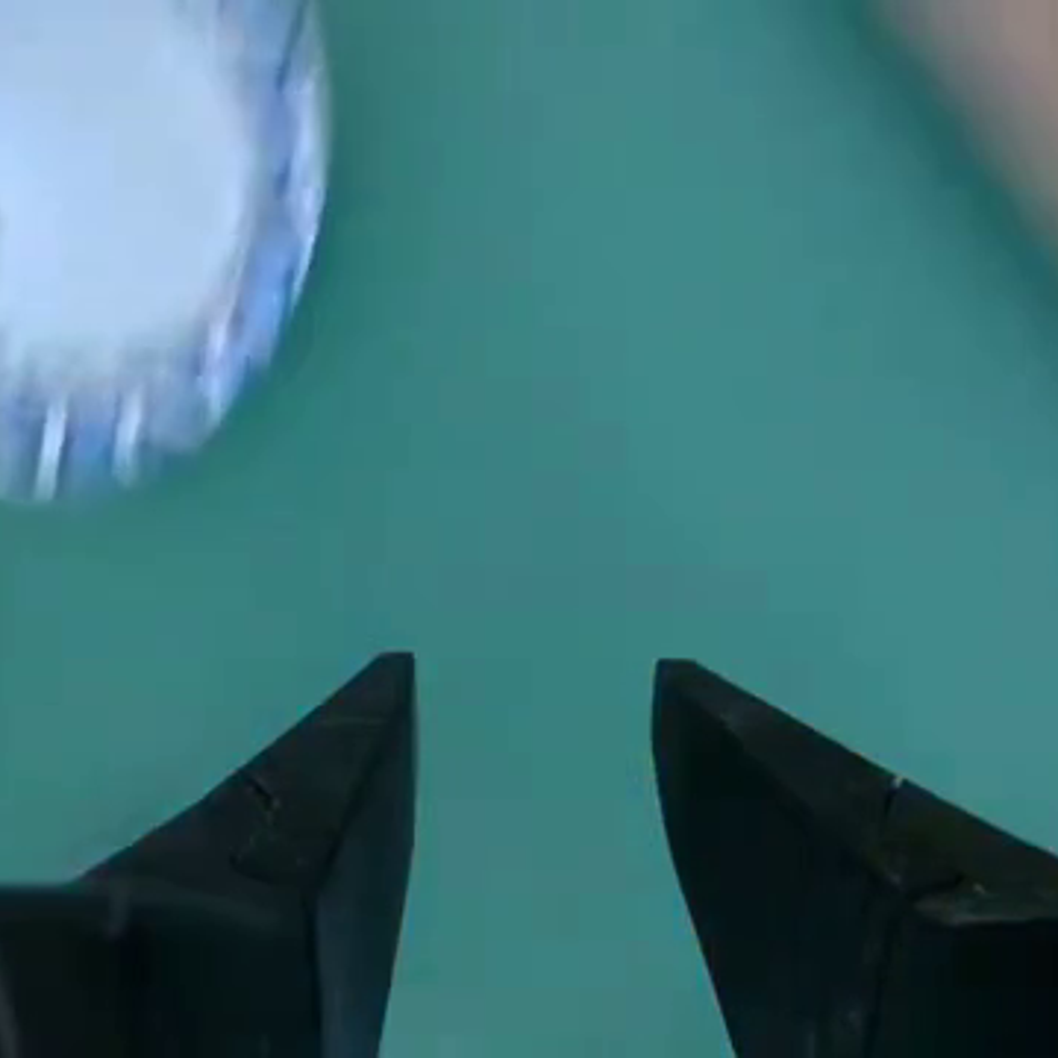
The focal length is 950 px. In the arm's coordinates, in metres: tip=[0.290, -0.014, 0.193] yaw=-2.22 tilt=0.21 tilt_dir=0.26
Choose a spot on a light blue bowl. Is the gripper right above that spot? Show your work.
Light blue bowl: pixel (30, 436)
Where the gripper would land: (582, 445)
Offset right in the image ≈ -0.177 m
Offset up in the image ≈ 0.002 m
Image right, in the arm's axes = (cos(yaw), sin(yaw)) = (cos(-2.22), sin(-2.22)) = (-0.605, -0.797)
Image up, in the arm's axes = (-sin(yaw), cos(yaw)) = (0.797, -0.605)
Move = offset right * image right + offset up * image up = -0.177 * (-0.605, -0.797) + 0.002 * (0.797, -0.605) = (0.109, 0.140) m
Goal = tip + move = (0.290, -0.014) + (0.109, 0.140) = (0.399, 0.126) m
Length of the move = sqrt(0.109^2 + 0.140^2) = 0.177 m
Lined up (within 0.02 m)? 0.177 >= 0.02, so no
